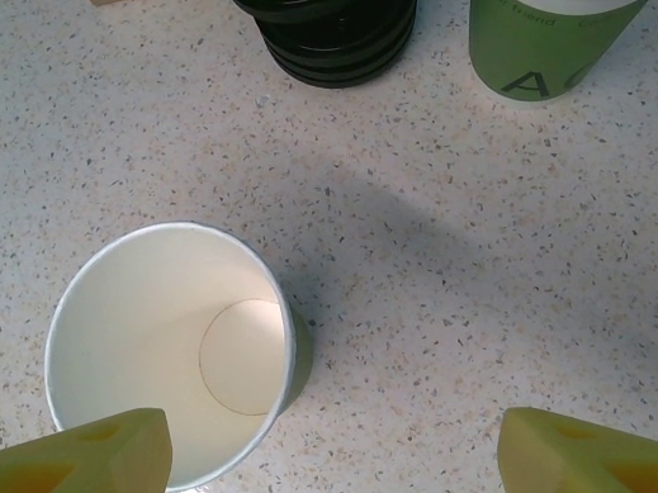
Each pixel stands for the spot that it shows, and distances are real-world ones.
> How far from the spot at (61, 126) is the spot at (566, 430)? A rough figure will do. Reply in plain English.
That's roughly 34 cm.
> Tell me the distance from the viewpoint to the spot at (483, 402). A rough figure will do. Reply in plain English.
I'd say 25 cm.
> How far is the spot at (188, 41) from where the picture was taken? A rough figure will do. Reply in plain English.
Looks like 32 cm.
